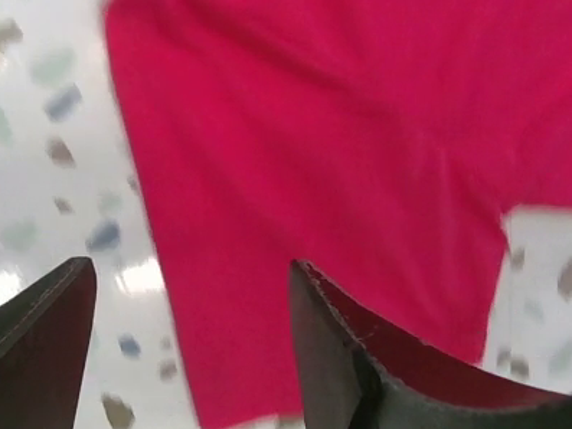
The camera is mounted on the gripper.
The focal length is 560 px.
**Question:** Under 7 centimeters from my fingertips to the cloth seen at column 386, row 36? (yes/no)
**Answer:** No.

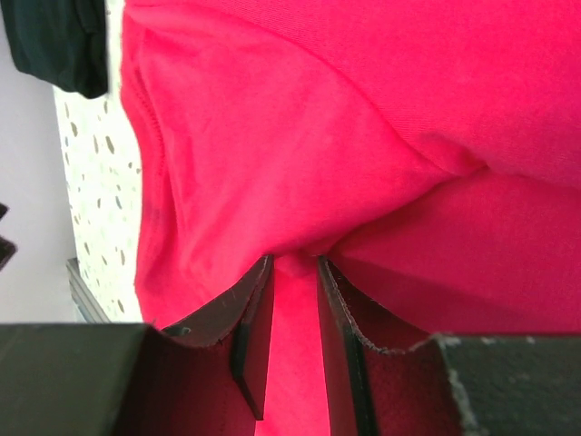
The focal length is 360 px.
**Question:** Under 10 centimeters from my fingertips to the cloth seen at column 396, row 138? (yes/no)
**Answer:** Yes.

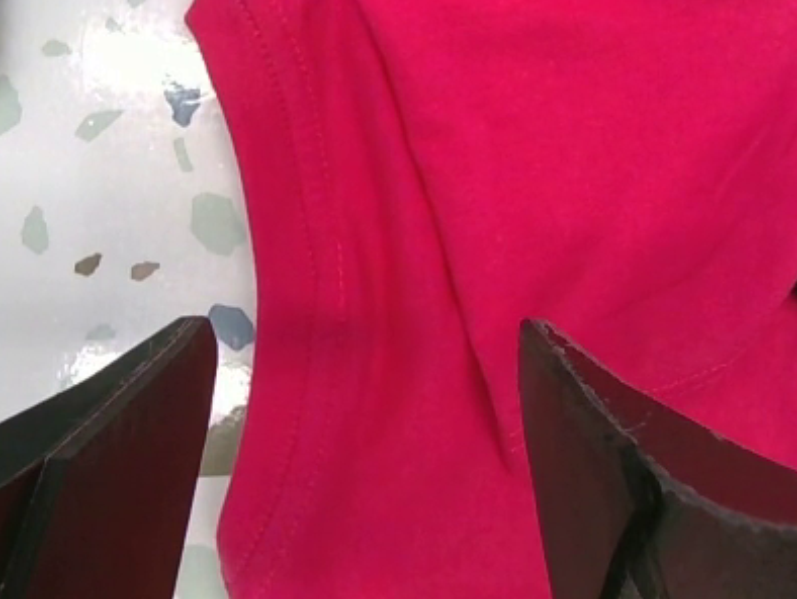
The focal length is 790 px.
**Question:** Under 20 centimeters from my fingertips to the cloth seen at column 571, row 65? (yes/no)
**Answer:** Yes.

